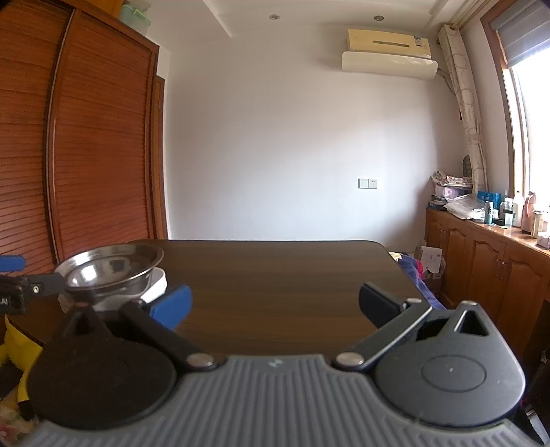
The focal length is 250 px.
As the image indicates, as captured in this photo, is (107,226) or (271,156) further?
(271,156)

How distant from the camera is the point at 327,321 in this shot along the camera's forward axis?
0.281 metres

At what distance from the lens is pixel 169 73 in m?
2.143

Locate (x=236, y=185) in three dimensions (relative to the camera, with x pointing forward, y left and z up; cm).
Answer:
(225.4, 38.3, 37.1)

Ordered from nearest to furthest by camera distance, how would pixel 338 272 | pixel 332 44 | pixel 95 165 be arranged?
pixel 338 272 → pixel 95 165 → pixel 332 44

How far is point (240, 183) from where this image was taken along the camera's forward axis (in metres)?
2.247

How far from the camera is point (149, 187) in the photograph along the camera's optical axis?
1.354 m

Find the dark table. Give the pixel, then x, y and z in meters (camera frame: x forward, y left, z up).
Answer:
[275,275], at (0.410, 0.005, -0.081)

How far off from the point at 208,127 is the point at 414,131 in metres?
1.885

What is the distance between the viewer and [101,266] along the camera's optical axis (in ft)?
1.077

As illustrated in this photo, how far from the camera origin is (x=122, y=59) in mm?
941

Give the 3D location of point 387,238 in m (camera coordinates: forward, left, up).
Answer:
(2.099, -0.971, -0.108)

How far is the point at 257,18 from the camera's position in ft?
5.693

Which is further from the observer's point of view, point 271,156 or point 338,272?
point 271,156

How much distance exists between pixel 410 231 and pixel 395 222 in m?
0.177

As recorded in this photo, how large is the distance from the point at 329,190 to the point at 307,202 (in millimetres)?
219

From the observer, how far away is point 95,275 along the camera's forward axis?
314 millimetres

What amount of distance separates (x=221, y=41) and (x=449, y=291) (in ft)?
9.869
